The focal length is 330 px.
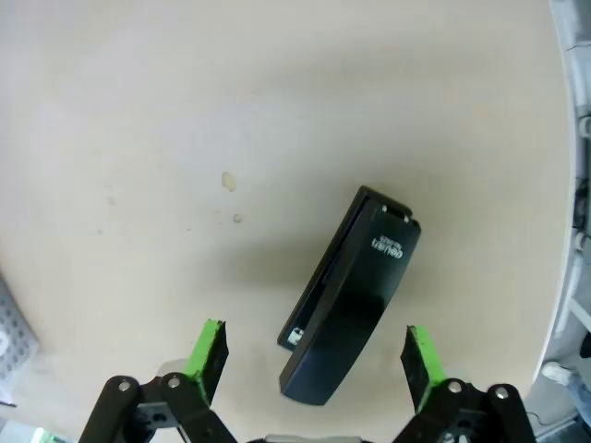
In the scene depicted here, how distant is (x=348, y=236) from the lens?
0.172 metres

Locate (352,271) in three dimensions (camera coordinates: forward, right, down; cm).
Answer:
(15.4, 2.6, 2.0)

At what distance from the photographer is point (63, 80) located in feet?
0.523

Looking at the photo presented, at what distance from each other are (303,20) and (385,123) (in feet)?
0.227

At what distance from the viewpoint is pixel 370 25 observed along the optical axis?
0.485 ft

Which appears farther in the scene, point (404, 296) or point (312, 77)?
point (404, 296)

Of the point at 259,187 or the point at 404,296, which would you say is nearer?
the point at 259,187

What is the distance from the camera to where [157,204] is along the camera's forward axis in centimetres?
18.8

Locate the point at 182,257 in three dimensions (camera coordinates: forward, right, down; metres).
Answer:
(0.201, -0.071, 0.019)

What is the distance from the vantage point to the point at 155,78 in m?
0.161

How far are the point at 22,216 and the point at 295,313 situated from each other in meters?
0.219

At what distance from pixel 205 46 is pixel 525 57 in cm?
18.5

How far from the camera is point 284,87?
0.162 m

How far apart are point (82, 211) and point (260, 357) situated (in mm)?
162

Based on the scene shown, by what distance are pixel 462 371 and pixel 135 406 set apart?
248 mm

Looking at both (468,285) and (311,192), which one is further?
(468,285)

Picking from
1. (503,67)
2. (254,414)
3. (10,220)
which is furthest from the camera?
(254,414)

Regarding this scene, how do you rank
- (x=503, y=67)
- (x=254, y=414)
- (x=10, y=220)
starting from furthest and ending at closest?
1. (x=254, y=414)
2. (x=10, y=220)
3. (x=503, y=67)

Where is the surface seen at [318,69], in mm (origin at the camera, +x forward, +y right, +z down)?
(158, 11, -81)

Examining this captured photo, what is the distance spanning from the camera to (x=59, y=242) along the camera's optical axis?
0.202m

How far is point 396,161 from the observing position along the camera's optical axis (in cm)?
17.4

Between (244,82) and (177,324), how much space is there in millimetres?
167

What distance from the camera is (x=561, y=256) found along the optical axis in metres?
0.194
